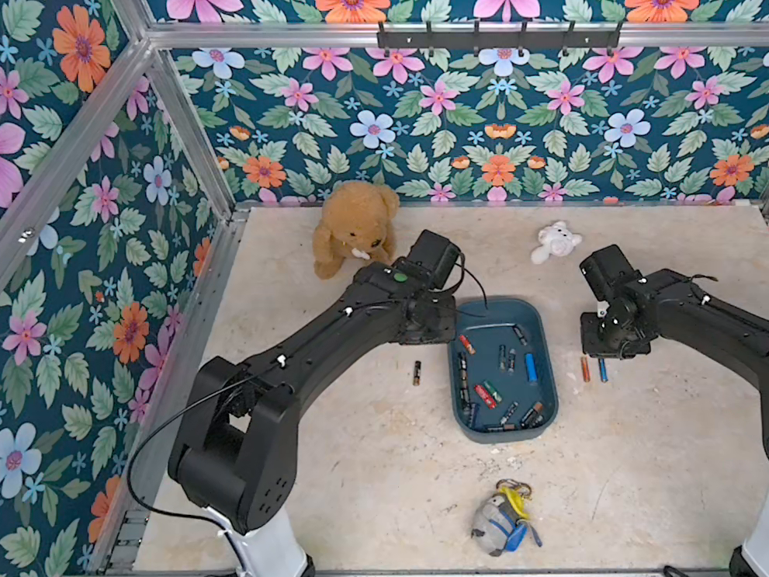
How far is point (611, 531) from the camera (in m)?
0.824
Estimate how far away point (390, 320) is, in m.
0.615
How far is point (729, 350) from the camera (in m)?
0.580
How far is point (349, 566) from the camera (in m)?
0.798
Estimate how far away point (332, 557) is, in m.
0.810
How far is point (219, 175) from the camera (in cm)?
119.9
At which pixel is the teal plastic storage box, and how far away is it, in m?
(503, 359), 0.982 m
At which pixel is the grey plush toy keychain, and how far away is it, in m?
(500, 525), 0.778 m
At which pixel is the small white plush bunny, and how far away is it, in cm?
(555, 239), 112.0 cm
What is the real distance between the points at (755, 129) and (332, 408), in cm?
95.5
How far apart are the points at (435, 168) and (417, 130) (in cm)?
10.1
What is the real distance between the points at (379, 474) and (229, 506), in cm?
43.2
